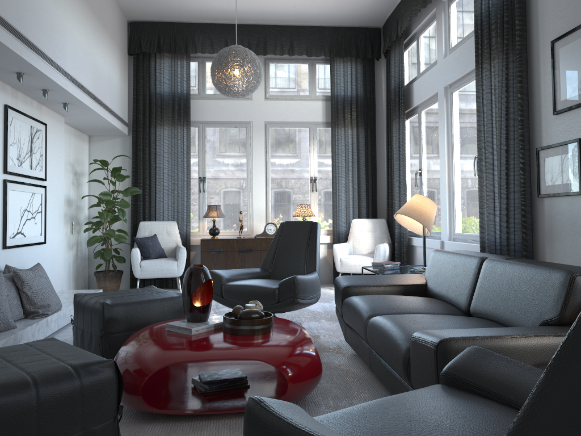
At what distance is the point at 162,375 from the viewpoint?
2647mm

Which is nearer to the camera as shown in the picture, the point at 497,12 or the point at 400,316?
the point at 400,316

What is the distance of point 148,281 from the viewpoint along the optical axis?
6.12m

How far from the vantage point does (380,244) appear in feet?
18.8

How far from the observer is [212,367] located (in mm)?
2794

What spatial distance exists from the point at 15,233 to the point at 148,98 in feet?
9.11

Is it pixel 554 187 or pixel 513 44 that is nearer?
pixel 554 187

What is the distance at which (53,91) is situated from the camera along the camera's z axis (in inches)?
160

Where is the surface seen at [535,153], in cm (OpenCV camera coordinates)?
(163, -29, 335)

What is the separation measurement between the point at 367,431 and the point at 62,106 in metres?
4.37

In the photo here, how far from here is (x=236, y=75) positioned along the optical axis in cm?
518

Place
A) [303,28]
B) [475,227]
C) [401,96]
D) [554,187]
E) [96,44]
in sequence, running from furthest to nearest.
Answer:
1. [303,28]
2. [401,96]
3. [96,44]
4. [475,227]
5. [554,187]

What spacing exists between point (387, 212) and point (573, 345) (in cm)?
563

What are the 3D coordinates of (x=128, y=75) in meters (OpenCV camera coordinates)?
(-2.02, -1.52, 6.27)

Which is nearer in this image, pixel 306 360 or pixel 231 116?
pixel 306 360

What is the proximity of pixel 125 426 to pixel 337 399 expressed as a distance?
3.02 ft

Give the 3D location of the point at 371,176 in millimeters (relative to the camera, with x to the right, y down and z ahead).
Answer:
(1051, -278, 6492)

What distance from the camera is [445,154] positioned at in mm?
4810

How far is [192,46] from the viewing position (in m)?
6.25

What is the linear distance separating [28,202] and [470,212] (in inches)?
148

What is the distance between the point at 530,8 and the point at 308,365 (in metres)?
2.80

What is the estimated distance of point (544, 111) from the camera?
3245 millimetres

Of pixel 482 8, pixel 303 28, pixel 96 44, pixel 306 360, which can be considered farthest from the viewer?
pixel 303 28
